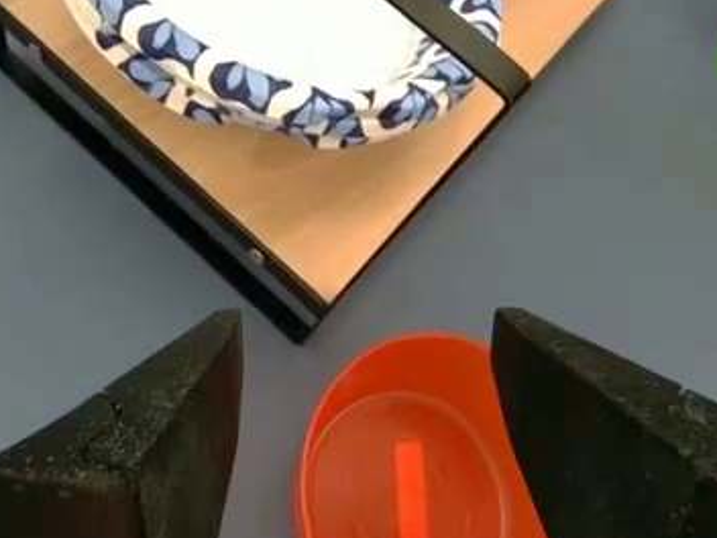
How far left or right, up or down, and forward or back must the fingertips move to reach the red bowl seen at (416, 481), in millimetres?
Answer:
right by 36 mm, down by 147 mm, forward by 134 mm
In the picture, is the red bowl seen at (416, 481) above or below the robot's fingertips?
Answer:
below
